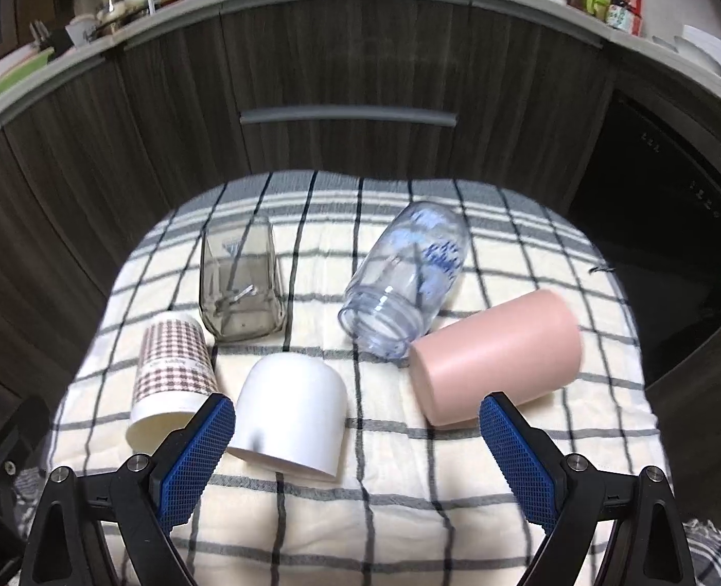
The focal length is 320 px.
Query: Could you estimate how far the plain white cup is from the camera?
Result: 6.0 in.
Query: Is the spot at pixel x=356, y=137 in excess of 15 in from the lens? Yes or no?
Result: Yes.
Query: Point to the pink cup.
Result: x=496, y=356
Query: Check which of the checked cloth at x=353, y=520 and the spot at pixel x=217, y=458 is farther from the camera.
Result: The checked cloth at x=353, y=520.
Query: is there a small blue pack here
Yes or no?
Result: No.
